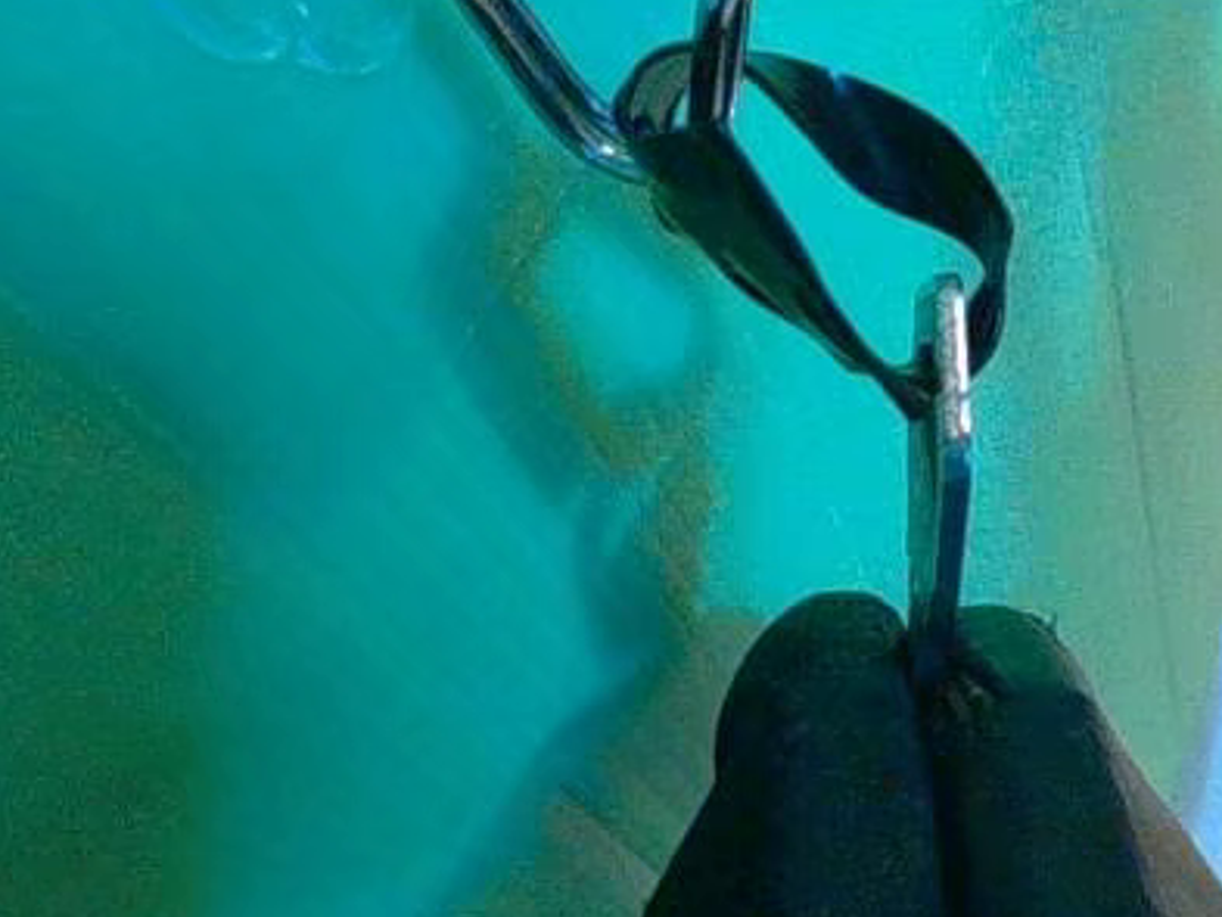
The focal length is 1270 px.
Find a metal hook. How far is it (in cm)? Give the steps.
Position in the image: (940, 433)
Edges: (940, 275), (940, 676)
Size in the image = 676 - 275 = 401 px
Actual size ≈ 2.9 cm
Depth = focal length * actual size / size in the image = 1270 * 2.9 / 401 = 9.2 cm
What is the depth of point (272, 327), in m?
0.071
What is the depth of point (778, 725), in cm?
7.6
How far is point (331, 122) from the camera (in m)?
0.071
